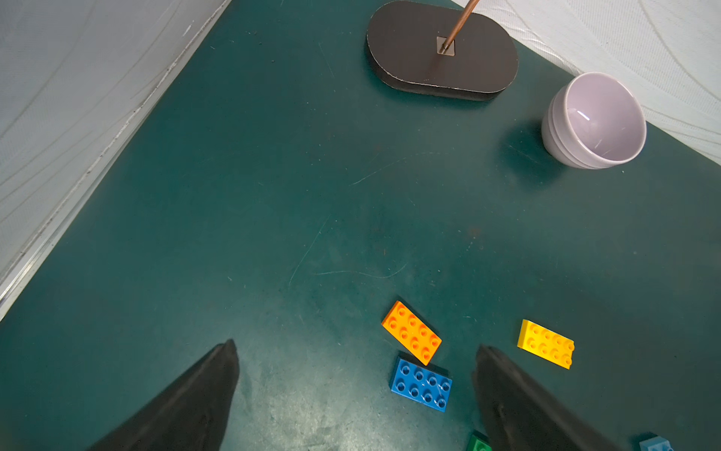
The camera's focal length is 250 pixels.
For the fingers to line up with the orange brick at (401, 323), the hand should shift five centimetres right.
Along the tool axis, the orange brick at (401, 323) sits beyond the tool tip by fifteen centimetres.
